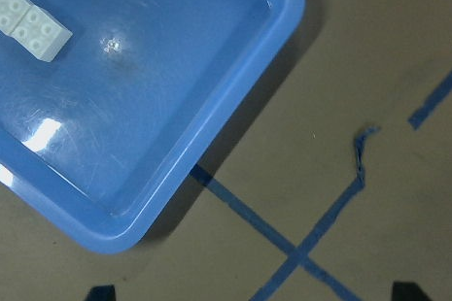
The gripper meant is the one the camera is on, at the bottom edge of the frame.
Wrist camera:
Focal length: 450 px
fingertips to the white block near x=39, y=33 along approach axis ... 218 mm
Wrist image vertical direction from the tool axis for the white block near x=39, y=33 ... up
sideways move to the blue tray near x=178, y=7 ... 45 mm to the left
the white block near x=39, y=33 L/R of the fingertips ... left
